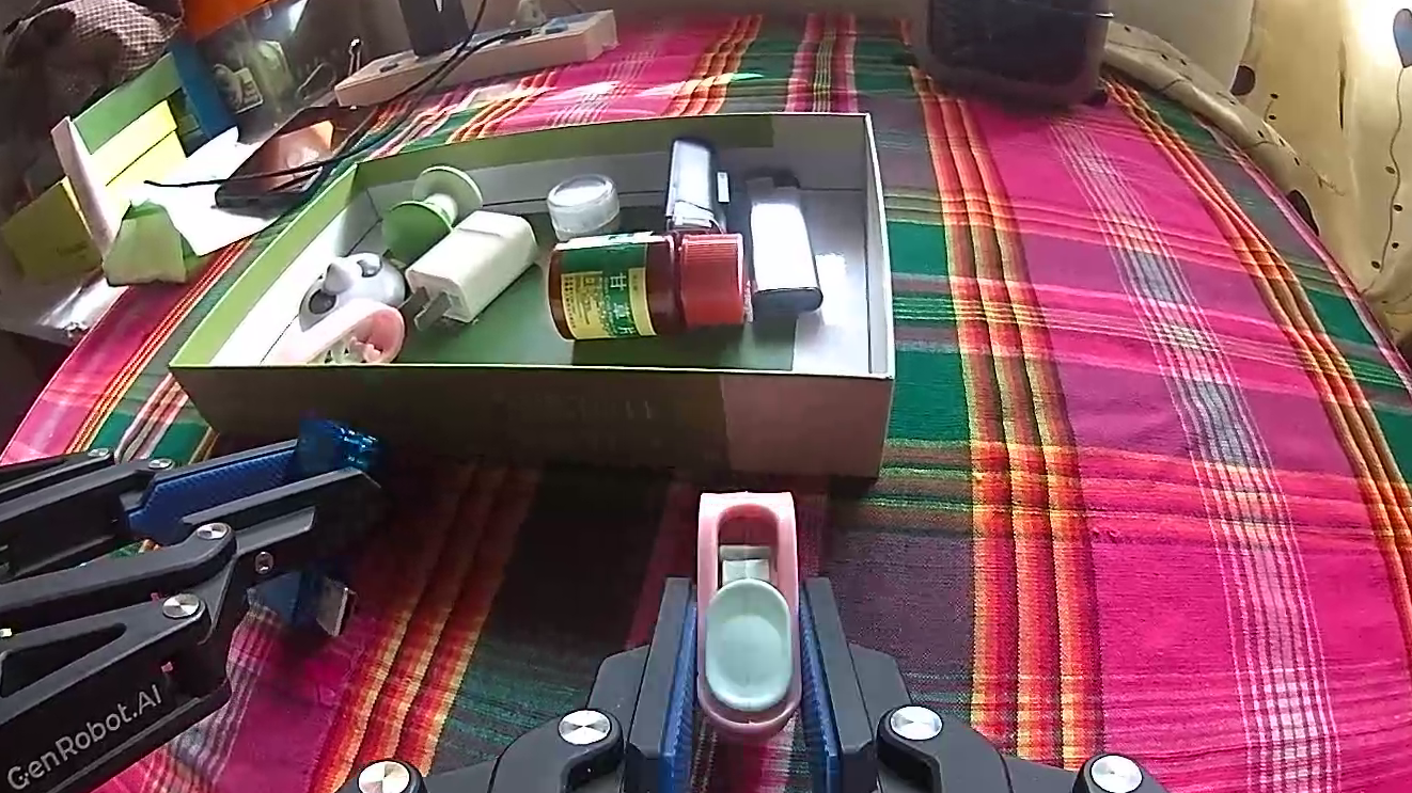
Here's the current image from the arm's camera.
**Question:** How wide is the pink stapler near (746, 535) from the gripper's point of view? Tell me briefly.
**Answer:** 1.7 centimetres wide.

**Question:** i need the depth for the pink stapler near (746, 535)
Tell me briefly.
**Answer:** Roughly 12.2 centimetres.

